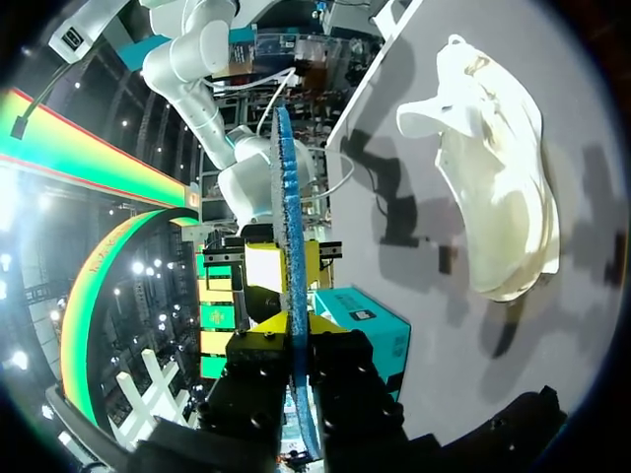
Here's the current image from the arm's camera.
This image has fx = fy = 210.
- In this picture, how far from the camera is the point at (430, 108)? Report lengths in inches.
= 3.8
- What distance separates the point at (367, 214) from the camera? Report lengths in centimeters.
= 57.9
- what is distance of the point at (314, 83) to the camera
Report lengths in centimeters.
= 277.2
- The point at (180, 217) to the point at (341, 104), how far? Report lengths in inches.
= 194.5
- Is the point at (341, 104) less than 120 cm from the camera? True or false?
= false
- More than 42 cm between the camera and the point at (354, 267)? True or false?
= true
